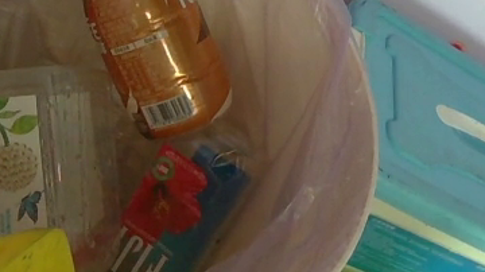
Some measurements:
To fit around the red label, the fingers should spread 1.6 inches.
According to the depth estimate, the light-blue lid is 20.3 inches from the camera.
